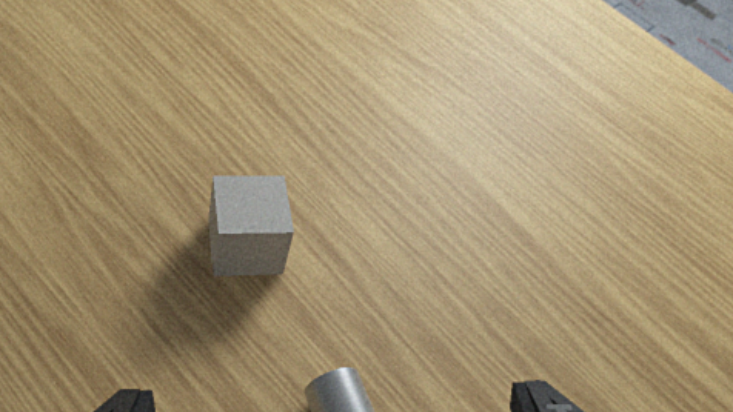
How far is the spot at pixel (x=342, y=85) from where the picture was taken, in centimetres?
Somewhere near 39.9 centimetres.
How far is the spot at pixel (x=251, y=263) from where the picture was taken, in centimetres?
Somewhere near 30.6 centimetres.
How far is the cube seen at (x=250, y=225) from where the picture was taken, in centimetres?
Somewhere near 29.2 centimetres.
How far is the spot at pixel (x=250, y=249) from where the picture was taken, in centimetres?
Somewhere near 29.8 centimetres.
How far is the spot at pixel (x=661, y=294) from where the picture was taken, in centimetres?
Somewhere near 35.7 centimetres.
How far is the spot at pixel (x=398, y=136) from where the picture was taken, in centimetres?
Somewhere near 38.4 centimetres.
